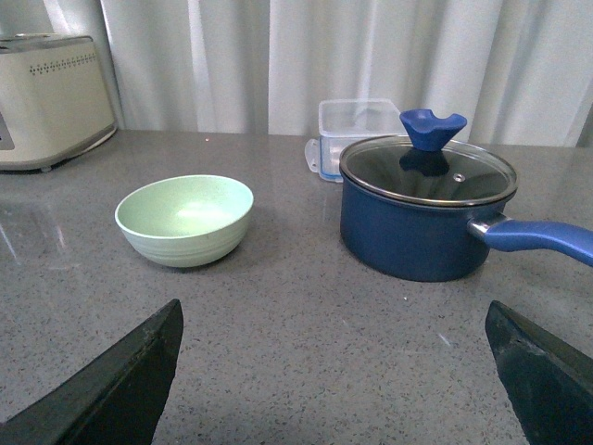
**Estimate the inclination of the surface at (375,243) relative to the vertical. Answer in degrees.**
4 degrees

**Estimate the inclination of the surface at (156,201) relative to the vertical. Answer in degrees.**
15 degrees

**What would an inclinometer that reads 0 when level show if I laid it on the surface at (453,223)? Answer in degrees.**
86 degrees

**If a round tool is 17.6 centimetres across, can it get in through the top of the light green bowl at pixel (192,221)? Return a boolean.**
False

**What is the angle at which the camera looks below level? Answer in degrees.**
30 degrees

